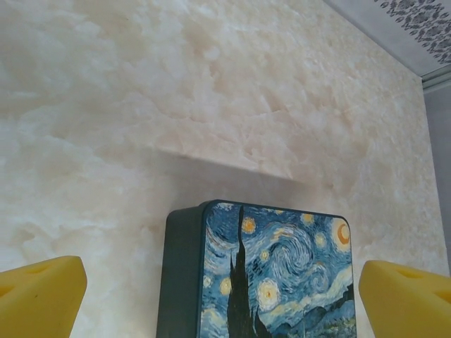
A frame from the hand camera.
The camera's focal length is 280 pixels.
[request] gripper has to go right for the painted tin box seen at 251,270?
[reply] Yes.
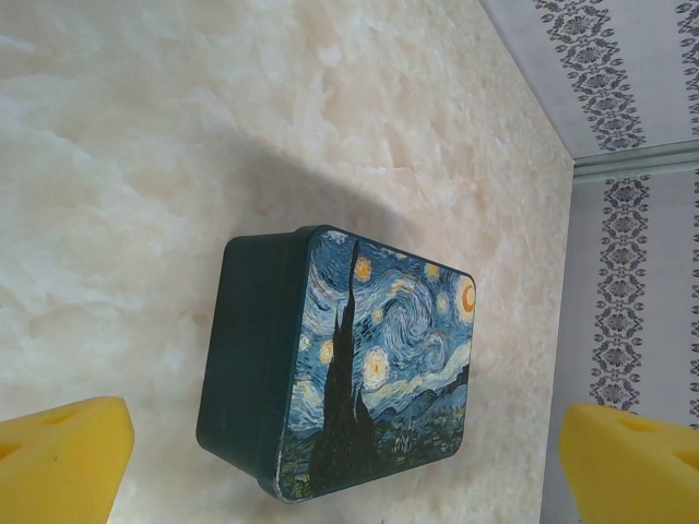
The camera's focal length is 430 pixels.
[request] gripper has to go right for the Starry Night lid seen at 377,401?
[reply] Yes.
